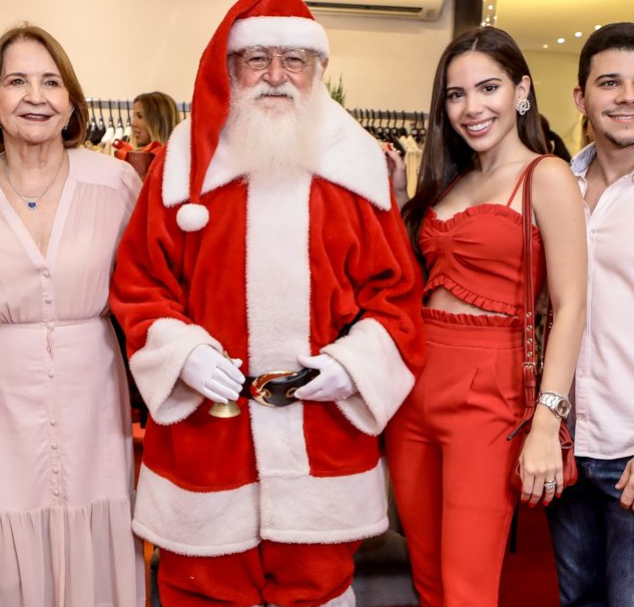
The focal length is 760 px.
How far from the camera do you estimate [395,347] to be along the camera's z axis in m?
1.76

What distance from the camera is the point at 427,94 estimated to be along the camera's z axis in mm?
5610

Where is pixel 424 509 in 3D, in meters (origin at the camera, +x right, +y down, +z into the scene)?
(0.27, 0.51, 1.88)

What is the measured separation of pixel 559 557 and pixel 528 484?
0.43 meters

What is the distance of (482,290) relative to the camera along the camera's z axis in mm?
1763

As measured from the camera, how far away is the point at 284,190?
178 cm

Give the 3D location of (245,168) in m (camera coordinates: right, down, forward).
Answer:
(-0.17, -0.32, 1.77)

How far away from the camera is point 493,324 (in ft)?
5.72

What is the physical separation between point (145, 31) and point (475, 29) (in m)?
4.02

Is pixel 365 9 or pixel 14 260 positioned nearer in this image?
pixel 14 260

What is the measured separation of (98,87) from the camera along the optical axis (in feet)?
17.5

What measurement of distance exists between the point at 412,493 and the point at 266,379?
1.60 feet

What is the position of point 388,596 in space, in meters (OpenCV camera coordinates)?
(0.19, 0.78, 2.03)

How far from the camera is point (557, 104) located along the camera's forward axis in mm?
4731

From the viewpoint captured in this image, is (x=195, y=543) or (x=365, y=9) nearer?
(x=195, y=543)

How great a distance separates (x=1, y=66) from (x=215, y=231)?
74 cm

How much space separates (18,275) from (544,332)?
4.22ft

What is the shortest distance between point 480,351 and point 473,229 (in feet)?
0.92

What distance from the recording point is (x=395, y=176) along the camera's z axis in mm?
2098

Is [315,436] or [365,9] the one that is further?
[365,9]

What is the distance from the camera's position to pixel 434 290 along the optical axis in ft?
6.21
